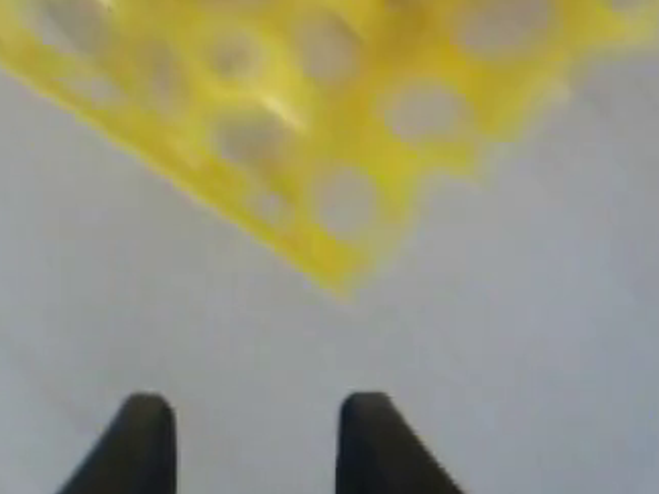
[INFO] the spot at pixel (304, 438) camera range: 22.6 cm
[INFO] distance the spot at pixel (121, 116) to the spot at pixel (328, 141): 4.7 cm
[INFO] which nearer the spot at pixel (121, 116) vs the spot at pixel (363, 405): The spot at pixel (363, 405)
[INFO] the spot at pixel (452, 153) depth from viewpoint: 22.3 cm
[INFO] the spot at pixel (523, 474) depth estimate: 22.8 cm
